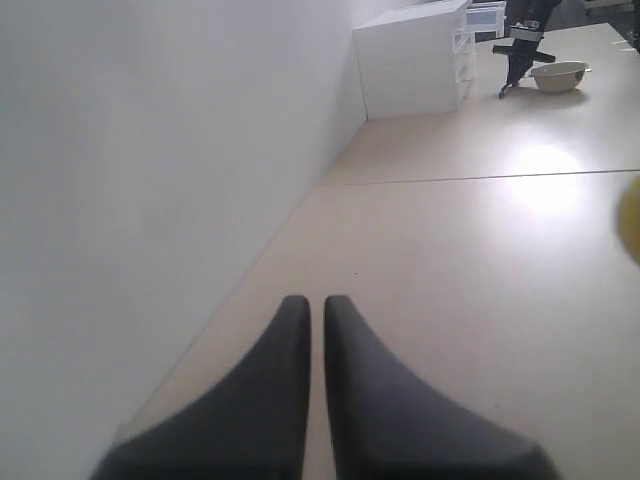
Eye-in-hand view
the point at <213, 277> camera depth ... 63.0 cm
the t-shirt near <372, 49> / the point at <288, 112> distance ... not in frame
nearer the camera, the point at <284, 337> or the bowl ... the point at <284, 337>
